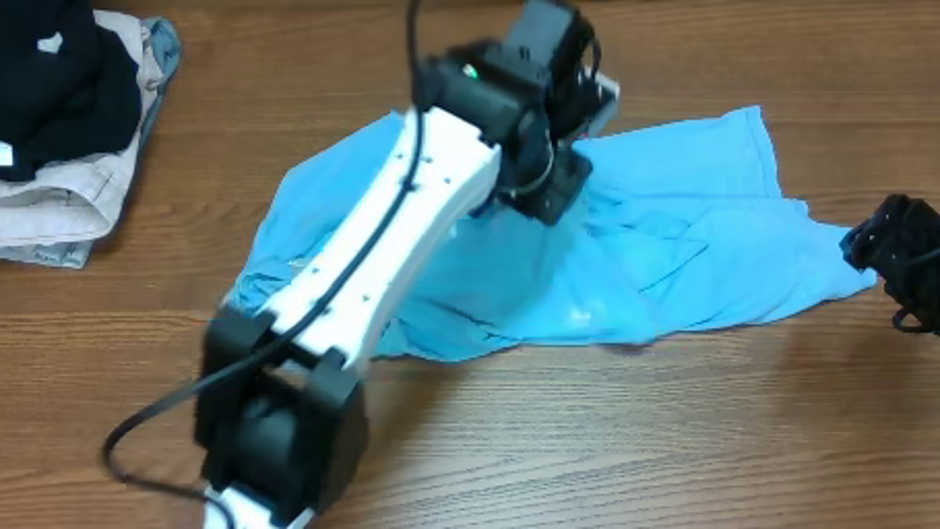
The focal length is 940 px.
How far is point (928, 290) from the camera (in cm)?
72.2
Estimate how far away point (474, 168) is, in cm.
57.3
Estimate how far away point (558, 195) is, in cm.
75.9
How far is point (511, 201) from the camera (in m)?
0.770
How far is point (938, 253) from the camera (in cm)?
70.8
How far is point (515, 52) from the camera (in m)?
0.651
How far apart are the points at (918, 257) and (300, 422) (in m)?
0.503
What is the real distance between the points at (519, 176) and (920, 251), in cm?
31.8
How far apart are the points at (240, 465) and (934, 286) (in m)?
0.524
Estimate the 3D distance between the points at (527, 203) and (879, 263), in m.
0.281
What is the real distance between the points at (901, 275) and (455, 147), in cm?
39.9
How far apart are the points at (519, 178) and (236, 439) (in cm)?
29.8
